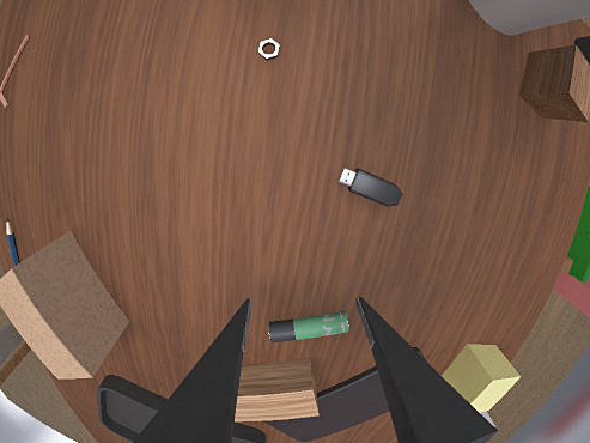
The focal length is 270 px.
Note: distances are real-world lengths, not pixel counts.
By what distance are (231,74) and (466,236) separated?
175mm

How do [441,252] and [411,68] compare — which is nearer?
[411,68]

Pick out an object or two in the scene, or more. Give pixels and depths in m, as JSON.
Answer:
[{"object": "block", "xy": [277, 392], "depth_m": 0.161}, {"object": "box", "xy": [61, 309], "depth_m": 0.118}, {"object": "cube", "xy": [481, 375], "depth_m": 0.166}, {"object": "plug", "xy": [371, 187], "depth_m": 0.140}, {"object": "nut", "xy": [268, 43], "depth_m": 0.116}, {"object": "phone", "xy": [340, 407], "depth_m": 0.204}]

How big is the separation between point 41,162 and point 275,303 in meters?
0.194

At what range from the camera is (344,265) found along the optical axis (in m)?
0.162

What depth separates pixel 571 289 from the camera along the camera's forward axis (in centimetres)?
95.6

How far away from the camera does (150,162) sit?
0.447 ft

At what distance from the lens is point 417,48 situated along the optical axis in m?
0.120

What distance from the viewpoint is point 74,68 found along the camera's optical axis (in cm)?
11.2

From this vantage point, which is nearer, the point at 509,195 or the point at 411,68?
the point at 411,68

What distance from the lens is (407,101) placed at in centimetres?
13.1

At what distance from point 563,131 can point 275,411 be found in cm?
31.3

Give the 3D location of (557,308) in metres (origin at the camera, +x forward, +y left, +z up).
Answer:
(1.523, -2.286, -0.800)

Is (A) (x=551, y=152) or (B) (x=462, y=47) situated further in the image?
(A) (x=551, y=152)

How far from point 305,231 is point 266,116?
0.066 metres

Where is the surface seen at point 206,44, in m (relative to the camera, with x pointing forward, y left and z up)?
(0.117, 0.046, 0.092)

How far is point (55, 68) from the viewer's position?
4.32 inches

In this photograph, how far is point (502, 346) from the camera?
8.19 inches
